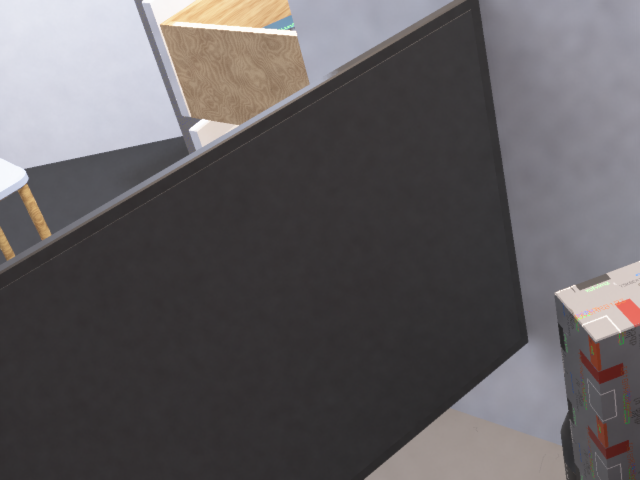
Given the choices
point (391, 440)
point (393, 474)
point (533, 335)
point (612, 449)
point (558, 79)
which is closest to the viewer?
point (612, 449)

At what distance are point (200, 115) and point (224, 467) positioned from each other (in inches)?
17.02

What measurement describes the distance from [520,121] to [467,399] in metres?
0.352

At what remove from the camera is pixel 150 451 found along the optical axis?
62.5cm

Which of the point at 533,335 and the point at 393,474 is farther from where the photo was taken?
the point at 393,474

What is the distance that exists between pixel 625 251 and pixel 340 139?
25.3 centimetres

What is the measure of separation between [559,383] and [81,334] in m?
0.479

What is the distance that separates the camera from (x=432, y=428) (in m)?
0.982

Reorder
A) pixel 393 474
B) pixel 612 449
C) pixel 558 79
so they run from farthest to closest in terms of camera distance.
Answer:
pixel 393 474 → pixel 558 79 → pixel 612 449

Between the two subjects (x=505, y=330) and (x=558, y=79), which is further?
(x=505, y=330)

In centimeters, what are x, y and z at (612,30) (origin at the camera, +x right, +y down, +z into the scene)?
(19.2, -13.8, 63.5)

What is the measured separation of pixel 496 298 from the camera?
80.6 cm

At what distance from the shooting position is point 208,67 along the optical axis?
0.937 metres

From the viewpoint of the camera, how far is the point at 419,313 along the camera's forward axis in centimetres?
75.0

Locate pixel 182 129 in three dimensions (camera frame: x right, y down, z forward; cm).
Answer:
(-35.0, -28.2, 245.8)

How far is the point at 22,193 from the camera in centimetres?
240.6

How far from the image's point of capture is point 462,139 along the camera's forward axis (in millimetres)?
714

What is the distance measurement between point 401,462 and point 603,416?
373 millimetres

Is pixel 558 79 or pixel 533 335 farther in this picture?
pixel 533 335

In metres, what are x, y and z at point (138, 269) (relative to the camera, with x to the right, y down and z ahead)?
(-0.108, 0.018, 0.572)

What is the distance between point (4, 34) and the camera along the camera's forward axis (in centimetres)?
318.2

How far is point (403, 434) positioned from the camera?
31.03 inches

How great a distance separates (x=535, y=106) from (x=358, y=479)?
1.058 feet
